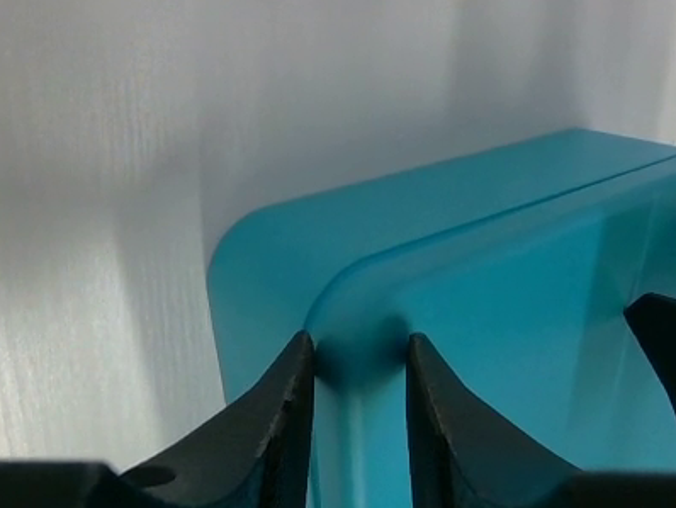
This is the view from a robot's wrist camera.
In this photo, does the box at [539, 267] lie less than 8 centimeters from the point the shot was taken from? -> No
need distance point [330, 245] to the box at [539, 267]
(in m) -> I'd say 0.054 meters.
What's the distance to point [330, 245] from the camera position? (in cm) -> About 16.1 centimeters from the camera.
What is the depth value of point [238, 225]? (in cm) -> The camera is 18.9 centimeters from point [238, 225].
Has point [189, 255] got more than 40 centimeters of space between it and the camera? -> No
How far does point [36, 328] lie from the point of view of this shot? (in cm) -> 16.8 centimeters.
